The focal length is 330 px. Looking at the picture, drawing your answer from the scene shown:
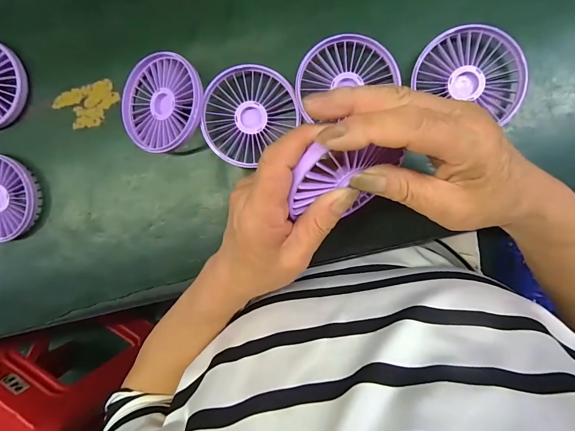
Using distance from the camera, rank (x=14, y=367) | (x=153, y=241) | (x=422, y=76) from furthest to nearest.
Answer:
(x=14, y=367)
(x=153, y=241)
(x=422, y=76)

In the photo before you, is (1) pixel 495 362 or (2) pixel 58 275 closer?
(1) pixel 495 362

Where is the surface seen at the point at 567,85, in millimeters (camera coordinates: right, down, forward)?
(234, -109, 270)

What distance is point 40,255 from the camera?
14.22 inches

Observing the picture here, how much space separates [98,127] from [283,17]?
0.212 meters

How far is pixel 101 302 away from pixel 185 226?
119mm

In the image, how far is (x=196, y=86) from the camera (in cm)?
29.0

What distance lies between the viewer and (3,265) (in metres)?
0.366

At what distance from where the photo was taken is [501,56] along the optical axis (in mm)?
275

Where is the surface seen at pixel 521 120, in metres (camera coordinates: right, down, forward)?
(0.202, -0.082, 0.279)

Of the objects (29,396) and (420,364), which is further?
(29,396)

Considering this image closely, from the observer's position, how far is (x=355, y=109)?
0.563ft

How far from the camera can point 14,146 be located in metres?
0.358

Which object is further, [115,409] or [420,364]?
[115,409]

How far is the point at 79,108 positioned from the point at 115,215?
0.368 ft

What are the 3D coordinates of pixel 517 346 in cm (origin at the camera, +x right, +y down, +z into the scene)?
(13.5, 7.7, 19.1)

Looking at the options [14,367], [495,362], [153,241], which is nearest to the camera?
[495,362]

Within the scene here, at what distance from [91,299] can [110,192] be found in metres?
0.114

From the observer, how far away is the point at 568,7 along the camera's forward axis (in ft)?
0.903

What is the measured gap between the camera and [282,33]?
312 millimetres

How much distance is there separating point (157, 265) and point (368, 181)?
0.244 metres

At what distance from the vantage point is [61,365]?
1071 mm

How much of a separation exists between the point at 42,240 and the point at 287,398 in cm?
31.9
